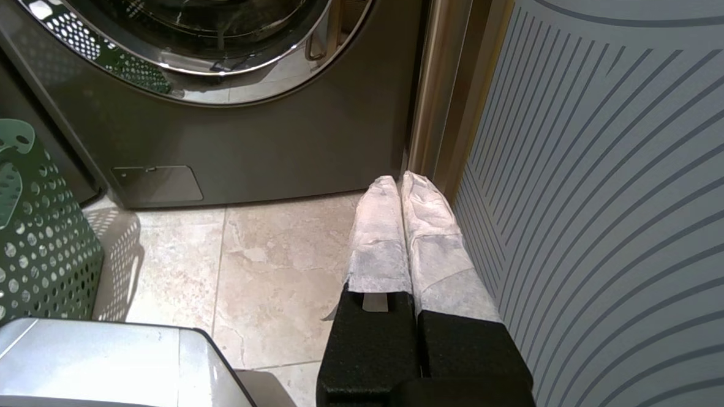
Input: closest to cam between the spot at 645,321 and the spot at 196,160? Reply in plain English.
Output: The spot at 645,321 is in front.
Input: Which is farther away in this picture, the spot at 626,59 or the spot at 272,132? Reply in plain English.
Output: My answer is the spot at 272,132.
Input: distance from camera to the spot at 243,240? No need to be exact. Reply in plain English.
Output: It's roughly 89 cm from the lens.
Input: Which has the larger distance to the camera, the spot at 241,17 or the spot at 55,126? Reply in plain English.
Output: I'd go with the spot at 55,126.
